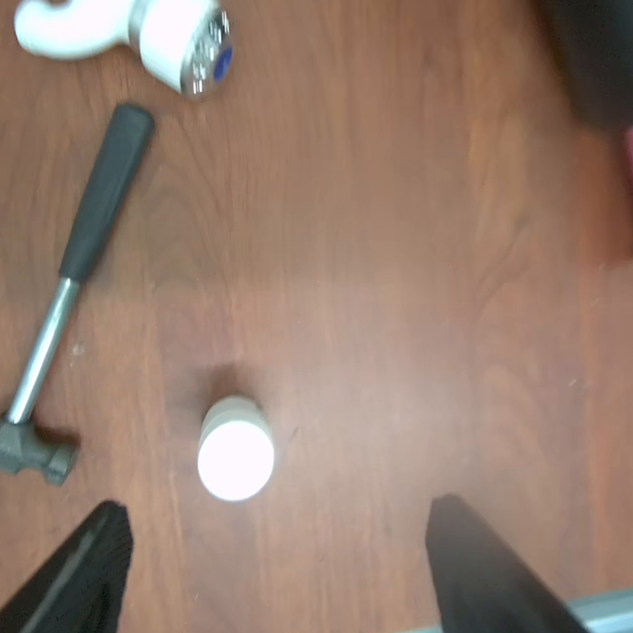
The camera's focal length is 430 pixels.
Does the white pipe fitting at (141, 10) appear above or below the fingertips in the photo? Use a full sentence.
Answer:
In the photo, the white pipe fitting at (141, 10) is above the fingertips.
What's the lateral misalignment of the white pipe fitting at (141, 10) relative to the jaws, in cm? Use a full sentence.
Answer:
Lining my fingers up with the white pipe fitting at (141, 10) takes a sideways move of 5.9 cm to the left.
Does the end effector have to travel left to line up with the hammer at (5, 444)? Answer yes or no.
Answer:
Yes
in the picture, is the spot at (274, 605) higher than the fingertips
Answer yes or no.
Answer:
No.
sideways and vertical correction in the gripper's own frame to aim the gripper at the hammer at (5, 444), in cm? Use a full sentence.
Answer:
In the gripper frame, pointing the fingers straight at the hammer at (5, 444) calls for a shift of 12.4 cm to the left and 6.4 cm down.
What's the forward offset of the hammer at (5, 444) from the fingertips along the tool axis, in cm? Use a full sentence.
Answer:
Along where the gripper points, the separation between its tips and the hammer at (5, 444) is 7.5 cm.
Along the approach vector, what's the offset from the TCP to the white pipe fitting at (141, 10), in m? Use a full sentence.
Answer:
The white pipe fitting at (141, 10) lies ahead of the gripper tips, along the gripper axis, by 0.140 m.
